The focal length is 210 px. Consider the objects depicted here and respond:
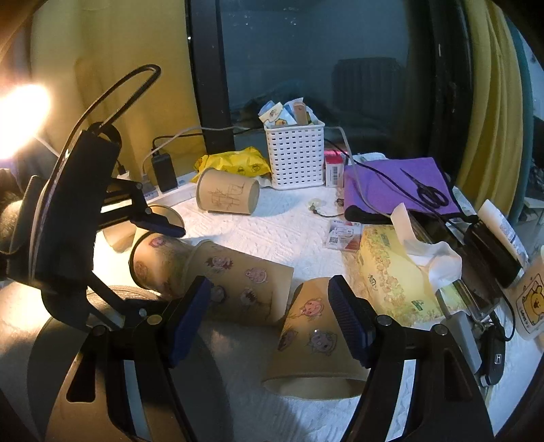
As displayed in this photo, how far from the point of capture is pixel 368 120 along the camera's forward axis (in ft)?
2.011

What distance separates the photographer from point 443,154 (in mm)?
638

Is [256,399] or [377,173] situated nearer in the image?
[256,399]

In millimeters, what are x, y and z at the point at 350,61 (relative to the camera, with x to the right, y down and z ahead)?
(251, -510, 475)

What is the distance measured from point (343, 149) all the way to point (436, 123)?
0.674m

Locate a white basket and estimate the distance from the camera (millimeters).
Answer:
(295, 156), 340 millimeters

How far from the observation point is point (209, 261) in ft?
0.524

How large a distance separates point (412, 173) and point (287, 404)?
38.5 cm

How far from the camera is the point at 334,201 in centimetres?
33.0

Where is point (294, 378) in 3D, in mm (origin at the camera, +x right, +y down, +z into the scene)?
(19, 119, 129)

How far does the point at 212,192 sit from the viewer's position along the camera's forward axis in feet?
0.972

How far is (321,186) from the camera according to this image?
0.375 m

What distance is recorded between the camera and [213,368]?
14.3 centimetres

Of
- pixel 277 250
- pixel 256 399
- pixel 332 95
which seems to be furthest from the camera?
pixel 332 95

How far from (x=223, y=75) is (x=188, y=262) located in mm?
394

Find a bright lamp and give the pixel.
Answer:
(20,115)

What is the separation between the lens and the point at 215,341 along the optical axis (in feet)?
0.539

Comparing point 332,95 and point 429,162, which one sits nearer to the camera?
point 429,162

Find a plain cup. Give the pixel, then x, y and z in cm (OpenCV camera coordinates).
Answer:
[227, 195], at (-6.0, -4.1, 29.4)

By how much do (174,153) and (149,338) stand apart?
1.265 feet
